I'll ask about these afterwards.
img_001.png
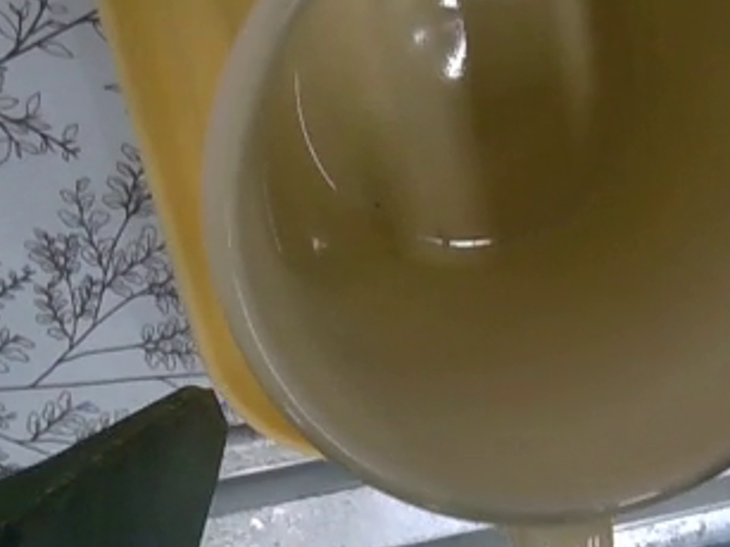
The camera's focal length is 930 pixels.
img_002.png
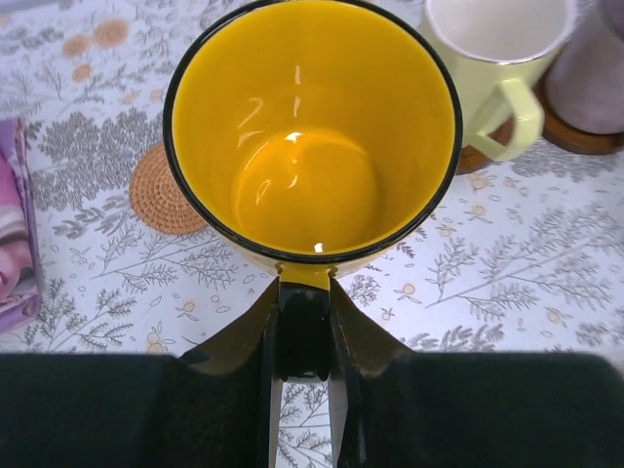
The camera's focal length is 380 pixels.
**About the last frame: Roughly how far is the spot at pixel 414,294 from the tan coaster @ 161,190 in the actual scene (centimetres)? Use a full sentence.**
The real-world distance between the spot at pixel 414,294 and the tan coaster @ 161,190 is approximately 23.4 cm.

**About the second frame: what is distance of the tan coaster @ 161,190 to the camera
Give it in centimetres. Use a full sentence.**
The tan coaster @ 161,190 is at a depth of 33.5 cm.

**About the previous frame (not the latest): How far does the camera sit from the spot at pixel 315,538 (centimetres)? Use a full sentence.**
The spot at pixel 315,538 appears at a camera distance of 22.9 cm.

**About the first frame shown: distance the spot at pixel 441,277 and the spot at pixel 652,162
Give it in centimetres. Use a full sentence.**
The vector from the spot at pixel 441,277 to the spot at pixel 652,162 has a length of 4.6 cm.

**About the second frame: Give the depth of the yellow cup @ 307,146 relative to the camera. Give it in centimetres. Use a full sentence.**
The distance between the lens and the yellow cup @ 307,146 is 16.6 cm.

